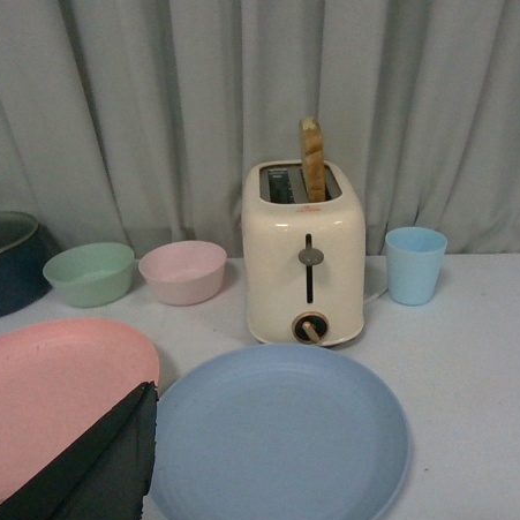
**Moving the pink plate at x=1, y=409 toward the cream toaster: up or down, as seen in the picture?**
Up

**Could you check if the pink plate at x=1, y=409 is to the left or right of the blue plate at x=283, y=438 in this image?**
Left

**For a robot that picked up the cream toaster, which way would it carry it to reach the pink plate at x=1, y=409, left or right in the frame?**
Left

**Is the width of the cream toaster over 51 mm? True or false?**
True

